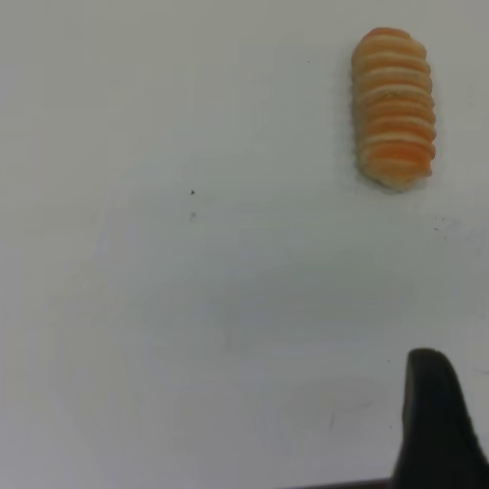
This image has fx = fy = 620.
Q: Before I do anything, I need to know how wide the long bread at x=394, y=109 is.
A: roughly 2.6 in
Q: Estimate the camera's range to the long bread at x=394, y=109.
A: roughly 18.7 in
